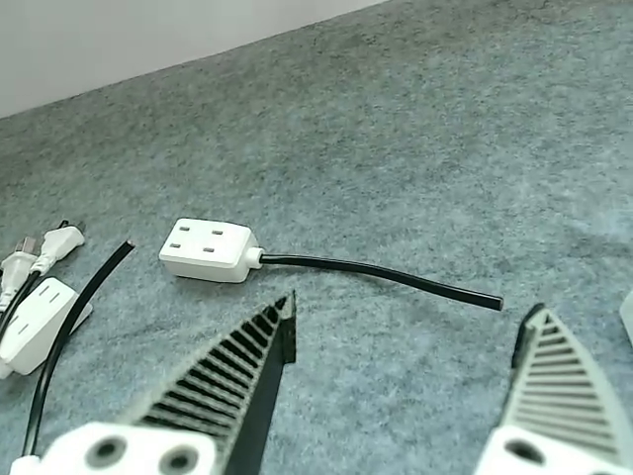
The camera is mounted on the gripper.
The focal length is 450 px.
Q1. Which is more close to camera, point <582, 167> or point <625, 447>?
A1. point <625, 447>

Q2. Taking 0.22 metres as the threshold, is point <341, 167> beyond it from the camera? Yes or no?
A2. yes

Q3. When you look at this photo, can you tell me which of the two, point <131, 57> or point <536, 379>, is positioned farther away from the camera that took it?
A3. point <131, 57>

Q4. Estimate how far from the lens point <190, 406> is. [meters] Round it.
A4. 0.09

Q5. What is the distance between the camera and point <43, 100>? [meters] Round it.
A5. 0.44

Q6. Please give distance of point <625, 447> from point <43, 100>. [meters] Round it.
A6. 0.51

